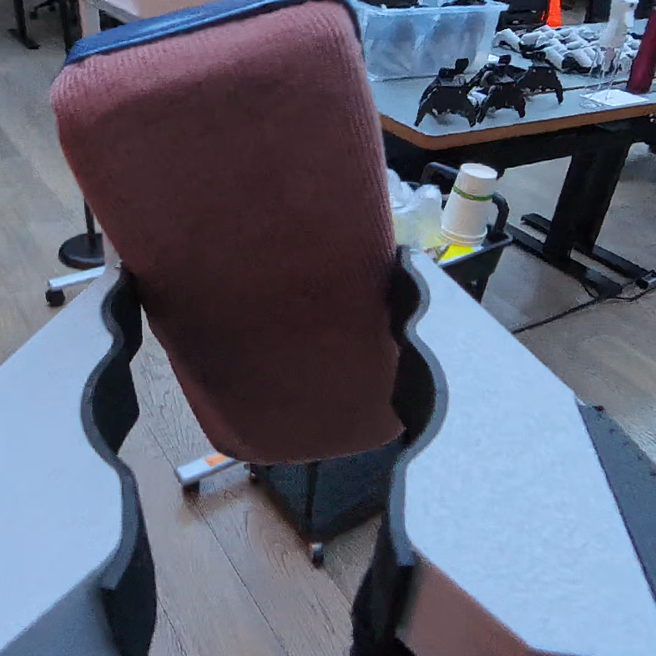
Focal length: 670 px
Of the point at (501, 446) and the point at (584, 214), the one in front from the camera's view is the point at (501, 446).
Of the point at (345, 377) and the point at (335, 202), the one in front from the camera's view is the point at (335, 202).
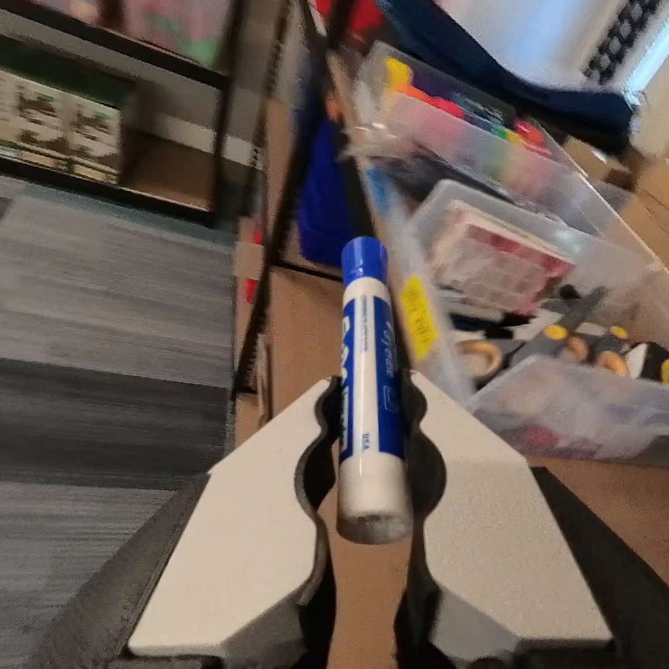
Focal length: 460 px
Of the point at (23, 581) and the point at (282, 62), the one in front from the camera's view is the point at (23, 581).
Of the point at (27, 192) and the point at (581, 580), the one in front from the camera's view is the point at (581, 580).
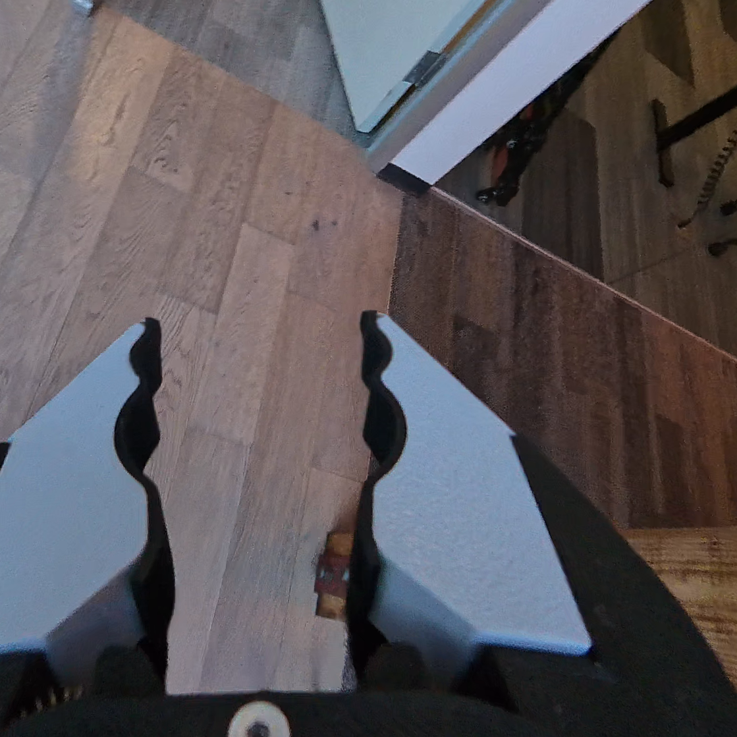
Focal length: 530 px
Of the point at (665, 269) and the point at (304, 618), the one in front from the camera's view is the point at (304, 618).
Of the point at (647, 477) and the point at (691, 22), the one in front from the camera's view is the point at (647, 477).
